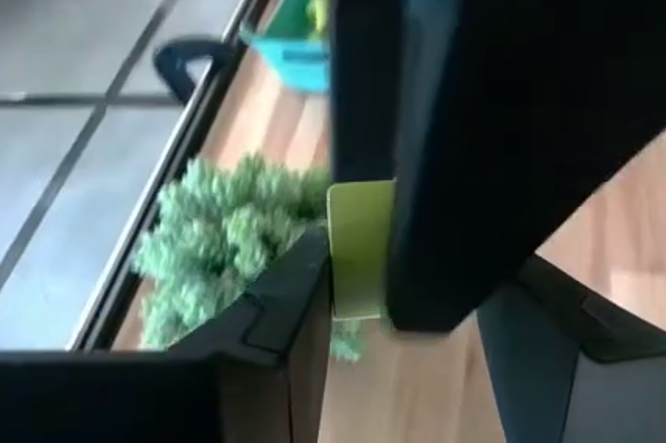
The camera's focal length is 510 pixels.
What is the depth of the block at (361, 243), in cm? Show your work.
Real span: about 2.7 cm
Edges: (361, 182), (361, 319)
Span in pixels = 319 - 182 = 137 px
Depth = focal length * real span / span in pixels = 510 * 2.7 / 137 = 10.1 cm
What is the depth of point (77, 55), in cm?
240.1
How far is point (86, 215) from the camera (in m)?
1.739
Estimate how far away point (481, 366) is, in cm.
32.3
